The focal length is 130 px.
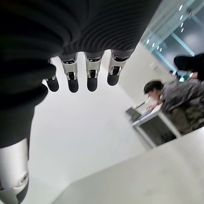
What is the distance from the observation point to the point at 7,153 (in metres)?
0.05

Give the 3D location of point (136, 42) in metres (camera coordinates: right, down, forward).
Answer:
(0.020, -0.035, 0.085)

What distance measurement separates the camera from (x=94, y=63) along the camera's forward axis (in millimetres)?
132

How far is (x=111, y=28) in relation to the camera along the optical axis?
0.07m

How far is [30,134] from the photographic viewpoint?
60 millimetres

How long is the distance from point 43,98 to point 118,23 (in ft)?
0.16

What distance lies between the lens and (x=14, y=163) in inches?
2.12

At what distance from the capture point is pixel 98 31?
2.76 inches

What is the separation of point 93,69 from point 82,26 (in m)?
0.08

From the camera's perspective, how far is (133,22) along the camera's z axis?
0.07m

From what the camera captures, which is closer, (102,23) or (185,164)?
(102,23)

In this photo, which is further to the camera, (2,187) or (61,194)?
(61,194)

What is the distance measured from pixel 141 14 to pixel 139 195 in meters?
0.41

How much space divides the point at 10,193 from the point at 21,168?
13mm

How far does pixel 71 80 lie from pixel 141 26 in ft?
0.39

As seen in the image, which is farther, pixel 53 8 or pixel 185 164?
pixel 185 164

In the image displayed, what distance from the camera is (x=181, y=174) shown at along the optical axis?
347mm

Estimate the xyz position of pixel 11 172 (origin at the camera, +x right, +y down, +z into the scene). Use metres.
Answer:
(-0.040, 0.031, 0.054)

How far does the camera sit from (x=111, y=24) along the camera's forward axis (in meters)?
0.07

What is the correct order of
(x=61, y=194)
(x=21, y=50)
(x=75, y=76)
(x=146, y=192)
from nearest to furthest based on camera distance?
(x=21, y=50) < (x=75, y=76) < (x=146, y=192) < (x=61, y=194)

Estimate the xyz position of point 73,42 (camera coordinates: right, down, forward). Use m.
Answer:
(-0.016, -0.033, 0.074)

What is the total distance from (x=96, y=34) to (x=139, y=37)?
0.03 metres

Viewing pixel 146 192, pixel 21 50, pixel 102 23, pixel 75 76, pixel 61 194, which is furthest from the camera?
pixel 61 194
